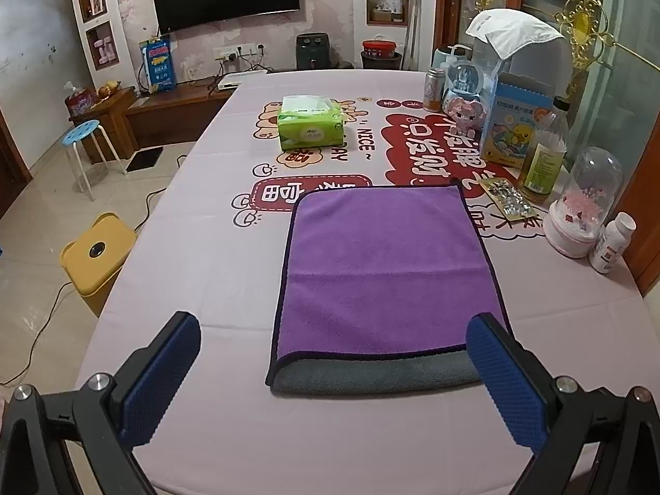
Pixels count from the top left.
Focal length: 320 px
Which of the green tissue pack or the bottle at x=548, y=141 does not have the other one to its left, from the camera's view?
the green tissue pack
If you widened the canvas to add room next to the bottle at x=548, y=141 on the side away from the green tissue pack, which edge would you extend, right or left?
right
